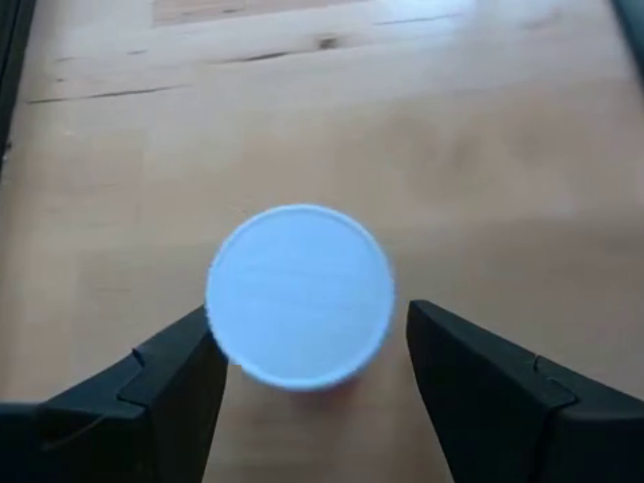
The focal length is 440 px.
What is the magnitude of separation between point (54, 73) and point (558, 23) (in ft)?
0.599

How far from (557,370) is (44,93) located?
0.184 m

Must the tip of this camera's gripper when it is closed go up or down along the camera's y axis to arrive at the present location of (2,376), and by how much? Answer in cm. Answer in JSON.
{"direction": "down", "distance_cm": 2.1}

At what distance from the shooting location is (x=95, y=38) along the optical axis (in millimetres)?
164

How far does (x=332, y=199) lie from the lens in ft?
0.440

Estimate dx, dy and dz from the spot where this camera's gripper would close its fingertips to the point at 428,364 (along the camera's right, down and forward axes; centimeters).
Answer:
(2.2, 0.6, -1.4)

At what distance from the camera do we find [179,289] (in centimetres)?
12.8

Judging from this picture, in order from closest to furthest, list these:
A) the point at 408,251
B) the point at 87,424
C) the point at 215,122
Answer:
1. the point at 87,424
2. the point at 408,251
3. the point at 215,122

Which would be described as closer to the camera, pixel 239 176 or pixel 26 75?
pixel 239 176

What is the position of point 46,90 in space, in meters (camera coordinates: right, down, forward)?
(-0.105, -0.058, 0.157)

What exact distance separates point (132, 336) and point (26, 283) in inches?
1.67

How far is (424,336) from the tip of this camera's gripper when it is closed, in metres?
0.025

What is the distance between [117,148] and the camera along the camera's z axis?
0.147 metres

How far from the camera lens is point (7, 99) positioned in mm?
156

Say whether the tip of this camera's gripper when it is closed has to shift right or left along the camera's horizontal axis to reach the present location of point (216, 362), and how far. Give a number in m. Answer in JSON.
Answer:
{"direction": "left", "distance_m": 0.023}

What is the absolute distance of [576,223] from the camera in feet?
0.418

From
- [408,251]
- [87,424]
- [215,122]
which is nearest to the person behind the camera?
[87,424]

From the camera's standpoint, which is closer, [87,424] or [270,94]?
[87,424]

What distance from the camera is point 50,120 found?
0.153 meters

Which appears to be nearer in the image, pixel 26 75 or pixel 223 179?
pixel 223 179

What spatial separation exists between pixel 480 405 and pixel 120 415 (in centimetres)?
5.9

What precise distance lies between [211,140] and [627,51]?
136mm

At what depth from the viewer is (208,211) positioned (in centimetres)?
13.6

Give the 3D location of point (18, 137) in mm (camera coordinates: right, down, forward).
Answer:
(-112, -39, 151)

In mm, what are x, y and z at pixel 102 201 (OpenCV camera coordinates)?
(-74, -13, 140)

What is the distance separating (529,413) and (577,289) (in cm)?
6.8

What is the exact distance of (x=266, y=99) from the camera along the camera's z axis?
14.9 cm
